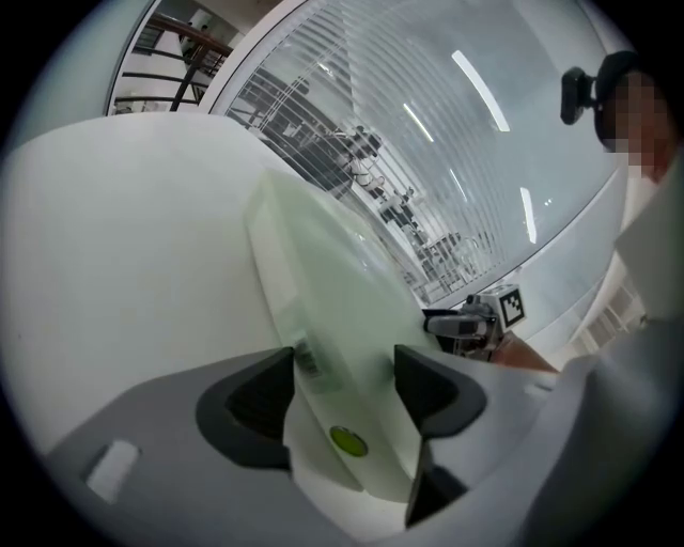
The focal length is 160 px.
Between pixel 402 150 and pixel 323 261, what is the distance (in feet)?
1.424

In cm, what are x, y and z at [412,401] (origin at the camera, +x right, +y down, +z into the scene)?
(3.3, 6.4, 6.2)

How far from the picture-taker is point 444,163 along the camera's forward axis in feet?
1.152

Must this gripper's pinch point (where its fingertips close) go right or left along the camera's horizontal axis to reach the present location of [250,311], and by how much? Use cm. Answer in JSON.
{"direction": "left", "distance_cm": 8.1}

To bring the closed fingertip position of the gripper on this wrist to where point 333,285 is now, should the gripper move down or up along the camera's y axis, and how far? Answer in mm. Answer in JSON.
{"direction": "up", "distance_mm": 43}

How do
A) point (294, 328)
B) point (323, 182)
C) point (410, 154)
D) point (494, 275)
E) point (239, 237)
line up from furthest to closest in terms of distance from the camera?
point (494, 275) → point (323, 182) → point (410, 154) → point (239, 237) → point (294, 328)

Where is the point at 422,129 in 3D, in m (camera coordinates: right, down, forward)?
(0.201, -0.361, 0.309)

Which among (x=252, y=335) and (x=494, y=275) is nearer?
(x=252, y=335)

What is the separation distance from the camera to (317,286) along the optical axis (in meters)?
0.096

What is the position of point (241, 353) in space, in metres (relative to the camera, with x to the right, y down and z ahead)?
(-0.070, 0.056, 0.091)

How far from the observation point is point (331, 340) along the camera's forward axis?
0.080 m

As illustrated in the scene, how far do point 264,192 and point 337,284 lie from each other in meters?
0.092

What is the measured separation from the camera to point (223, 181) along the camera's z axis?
16.0 centimetres

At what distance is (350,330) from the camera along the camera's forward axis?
9.4 centimetres

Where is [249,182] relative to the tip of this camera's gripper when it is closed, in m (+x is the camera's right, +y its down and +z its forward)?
(-0.148, -0.184, 0.090)

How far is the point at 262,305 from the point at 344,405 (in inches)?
3.76

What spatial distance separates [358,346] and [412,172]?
1.543 ft

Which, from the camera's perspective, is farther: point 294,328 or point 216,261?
point 216,261

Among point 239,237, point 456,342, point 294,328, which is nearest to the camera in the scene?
point 294,328

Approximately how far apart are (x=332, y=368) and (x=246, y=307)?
8.2cm

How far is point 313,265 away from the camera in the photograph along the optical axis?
3.99 inches

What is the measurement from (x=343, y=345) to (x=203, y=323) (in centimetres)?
9.2

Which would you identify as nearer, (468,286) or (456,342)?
(456,342)

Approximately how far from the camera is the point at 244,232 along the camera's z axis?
14.8 cm

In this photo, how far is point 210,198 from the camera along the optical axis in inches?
5.22

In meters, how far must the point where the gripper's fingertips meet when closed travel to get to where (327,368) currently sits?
0.039

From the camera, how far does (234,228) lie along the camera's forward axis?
5.56 inches
